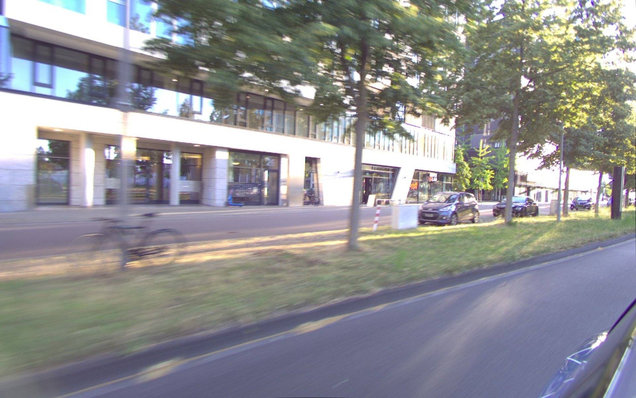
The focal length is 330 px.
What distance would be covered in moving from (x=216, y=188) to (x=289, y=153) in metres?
5.20

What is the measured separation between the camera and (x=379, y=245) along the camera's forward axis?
8.17 meters

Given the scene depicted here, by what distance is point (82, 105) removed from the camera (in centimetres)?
1480

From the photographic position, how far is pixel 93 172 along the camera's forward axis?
55.6 feet

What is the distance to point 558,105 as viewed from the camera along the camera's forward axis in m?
14.0

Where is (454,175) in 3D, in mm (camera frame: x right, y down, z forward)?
(16236, -2190, 38023)

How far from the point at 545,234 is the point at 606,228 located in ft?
13.4

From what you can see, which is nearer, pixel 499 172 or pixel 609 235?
pixel 609 235

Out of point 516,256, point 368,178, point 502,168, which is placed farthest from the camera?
point 502,168

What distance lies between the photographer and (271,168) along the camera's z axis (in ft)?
72.0

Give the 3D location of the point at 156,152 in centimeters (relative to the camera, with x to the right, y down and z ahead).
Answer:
(-950, -248, 1982)

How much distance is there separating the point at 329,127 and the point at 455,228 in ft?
19.4

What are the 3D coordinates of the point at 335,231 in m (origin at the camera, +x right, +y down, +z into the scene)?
(0.72, 1.20, 11.22)

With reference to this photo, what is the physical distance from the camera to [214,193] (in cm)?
1946

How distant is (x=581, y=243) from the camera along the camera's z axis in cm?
914

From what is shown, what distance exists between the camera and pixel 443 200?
1657 cm

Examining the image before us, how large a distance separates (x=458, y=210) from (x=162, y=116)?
49.6ft

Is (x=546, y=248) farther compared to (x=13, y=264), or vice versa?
(x=546, y=248)

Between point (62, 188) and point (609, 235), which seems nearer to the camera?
point (609, 235)

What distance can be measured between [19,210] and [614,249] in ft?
68.2

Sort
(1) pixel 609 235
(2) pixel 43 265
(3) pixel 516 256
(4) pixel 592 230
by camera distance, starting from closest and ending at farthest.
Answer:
(2) pixel 43 265, (3) pixel 516 256, (1) pixel 609 235, (4) pixel 592 230

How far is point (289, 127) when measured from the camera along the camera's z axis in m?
22.8

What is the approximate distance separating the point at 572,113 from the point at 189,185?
19355mm
